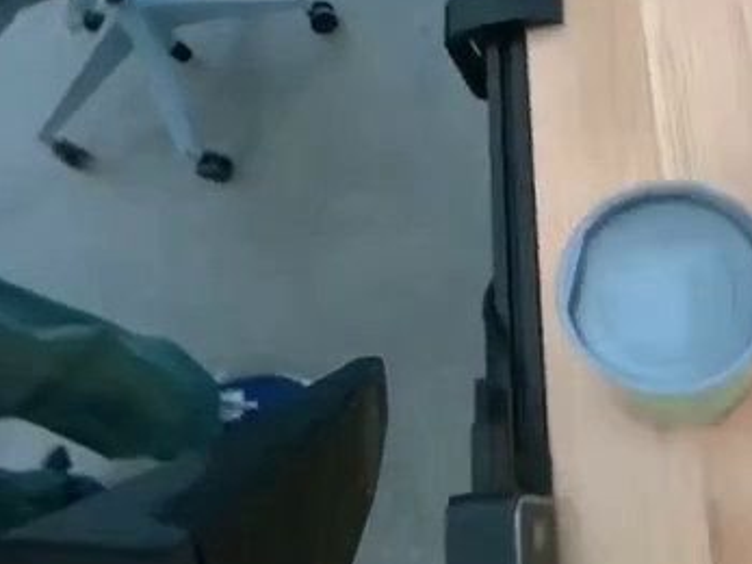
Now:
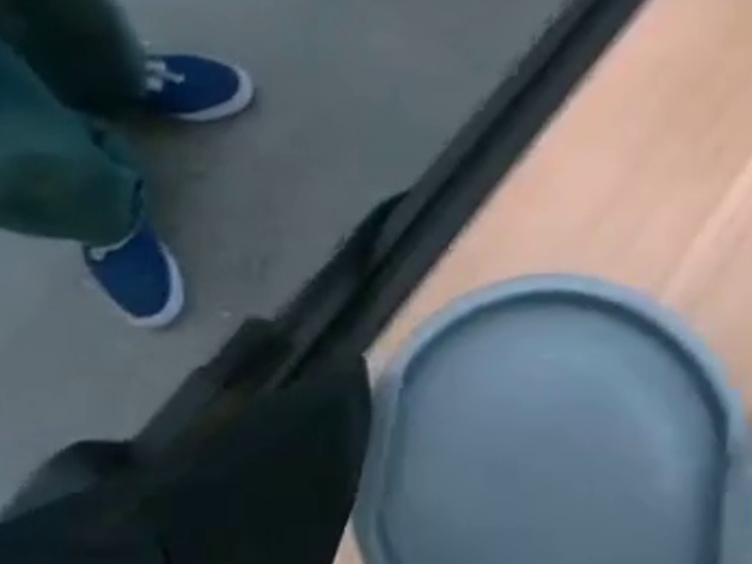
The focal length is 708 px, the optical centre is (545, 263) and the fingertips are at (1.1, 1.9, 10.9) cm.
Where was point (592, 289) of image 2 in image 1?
[621, 194]
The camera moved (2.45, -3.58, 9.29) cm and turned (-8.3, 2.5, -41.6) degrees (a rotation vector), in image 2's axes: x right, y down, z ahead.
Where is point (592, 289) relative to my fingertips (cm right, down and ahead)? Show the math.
Same point in image 1: (621, 194)
Lens distortion: small
Corrected for the turn = (621, 194) rotated by (8.3, -2.5, 41.6) degrees = (656, 157)
Disparity in y = 157 - 289 = -132 px
Pixels from centre = 157 - 263 = -106 px
Depth = (focal length × move down - pixels from centre × move ahead) / disparity = (708 × (-3.58) - (-106) × 9.29) / (-132) = (-2534.64 - (-984.74)) / (-132) = -1549.9 / (-132) = 11.7 cm
Right of the camera = (x - centre x) × depth / focal length = (592 - 545) × 11.7 / 708 = 0.8 cm
Down from the camera = (y - centre y) × depth / focal length = (289 - 263) × 11.7 / 708 = 0.4 cm
Offset = (right, down, depth) - fingertips = (0.8, 0.4, 11.7) - (1.1, 1.9, 10.9) = (-0.3, -1.5, 0.8) cm
Between the fingers? maybe
